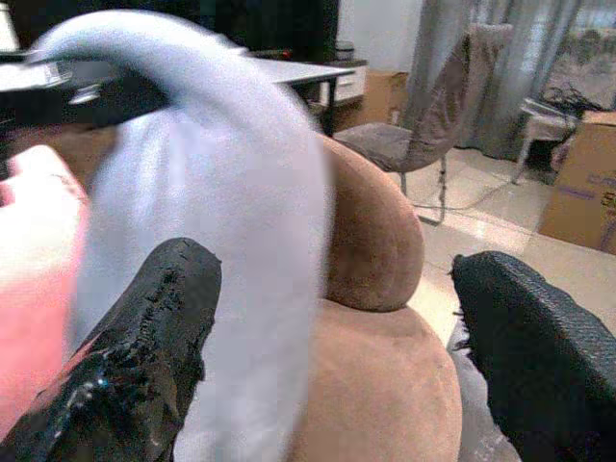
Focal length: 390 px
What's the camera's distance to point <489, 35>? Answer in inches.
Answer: The camera is 48.7 in from point <489, 35>.
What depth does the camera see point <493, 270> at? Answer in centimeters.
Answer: Point <493, 270> sits about 8.5 cm away.
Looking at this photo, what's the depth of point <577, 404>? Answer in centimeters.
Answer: Roughly 6.2 cm.
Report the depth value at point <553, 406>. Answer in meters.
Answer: About 0.067 m.
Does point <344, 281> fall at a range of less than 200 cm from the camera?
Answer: yes
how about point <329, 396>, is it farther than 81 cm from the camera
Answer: no
